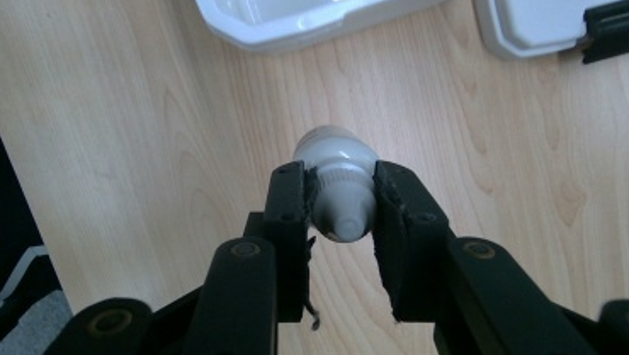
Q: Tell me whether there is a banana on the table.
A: No, there isn't.
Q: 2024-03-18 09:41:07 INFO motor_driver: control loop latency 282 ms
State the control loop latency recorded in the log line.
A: 282 ms
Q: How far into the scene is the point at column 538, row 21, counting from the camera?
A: About 246 millimeters from the camera.
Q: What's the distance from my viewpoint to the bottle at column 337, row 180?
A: That's 100 millimeters.
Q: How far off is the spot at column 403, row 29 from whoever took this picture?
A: I'd say 267 millimeters.
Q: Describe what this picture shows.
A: A black two-fingered gripper holds a small white bottle above a light wood-grain surface, with parts of white plastic containers visible at the top.
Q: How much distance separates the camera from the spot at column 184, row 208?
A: The depth is 282 millimeters.
